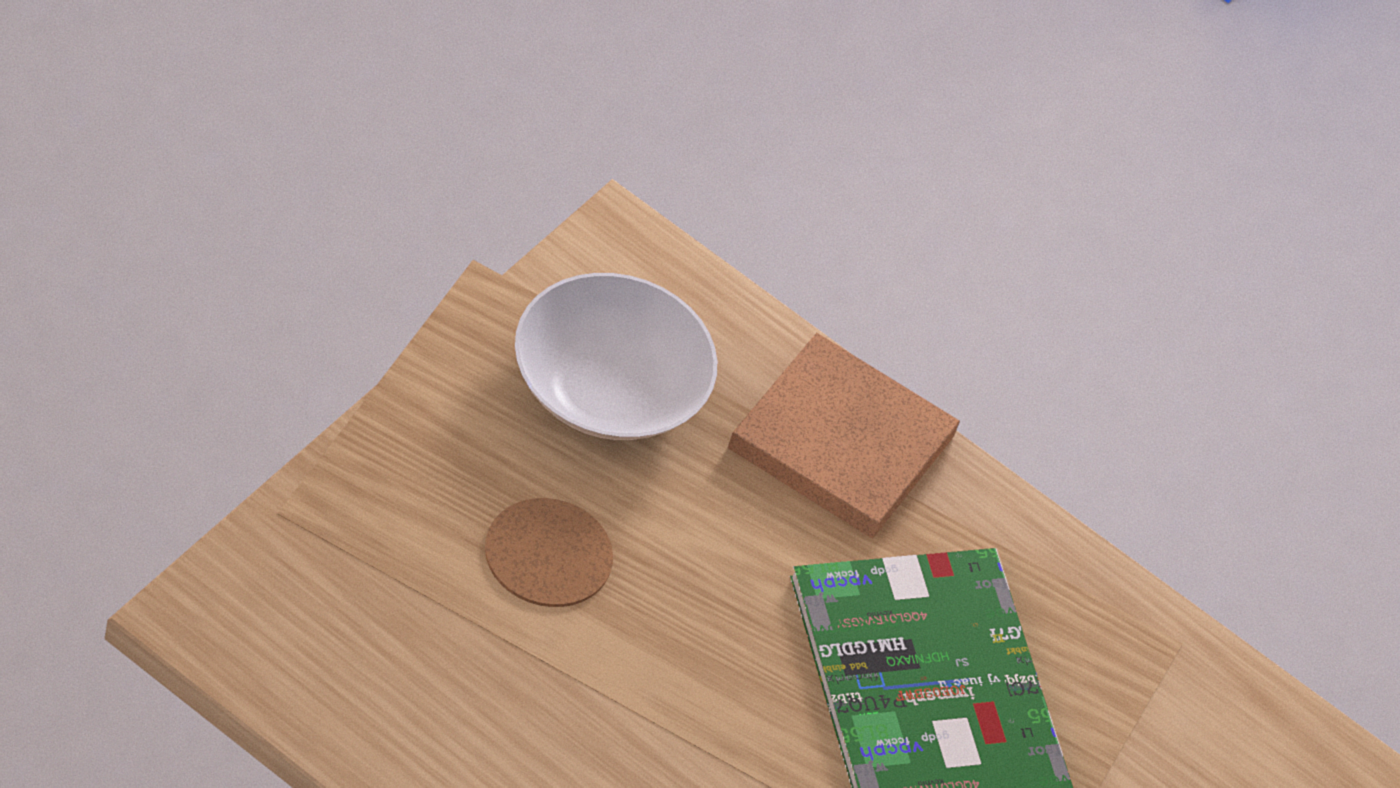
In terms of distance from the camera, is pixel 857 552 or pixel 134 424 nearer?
pixel 857 552

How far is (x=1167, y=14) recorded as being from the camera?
5.210m

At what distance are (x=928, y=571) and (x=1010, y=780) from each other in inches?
7.34

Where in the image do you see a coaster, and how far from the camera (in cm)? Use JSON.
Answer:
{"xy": [549, 552], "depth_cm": 350.6}

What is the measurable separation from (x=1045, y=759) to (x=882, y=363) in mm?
1406

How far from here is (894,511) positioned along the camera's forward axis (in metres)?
3.592

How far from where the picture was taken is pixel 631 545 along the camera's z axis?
11.576 ft

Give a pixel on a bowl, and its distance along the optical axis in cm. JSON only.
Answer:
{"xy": [615, 356], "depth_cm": 362.7}

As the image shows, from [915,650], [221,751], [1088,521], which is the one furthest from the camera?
[1088,521]

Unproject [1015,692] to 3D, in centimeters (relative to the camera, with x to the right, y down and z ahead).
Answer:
(23.2, 21.9, 349.7)

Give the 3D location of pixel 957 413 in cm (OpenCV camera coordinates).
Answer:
(26.1, 2.0, 481.8)

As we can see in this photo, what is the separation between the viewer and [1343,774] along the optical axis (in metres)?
3.526

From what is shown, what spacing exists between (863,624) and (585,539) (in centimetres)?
21.5

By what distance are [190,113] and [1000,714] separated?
1653 mm

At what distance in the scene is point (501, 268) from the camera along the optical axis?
4.820 meters

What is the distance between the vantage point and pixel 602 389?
360.6 cm

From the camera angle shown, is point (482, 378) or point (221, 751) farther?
point (221, 751)

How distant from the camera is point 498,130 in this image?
4.929 meters

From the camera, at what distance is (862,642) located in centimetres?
349.8
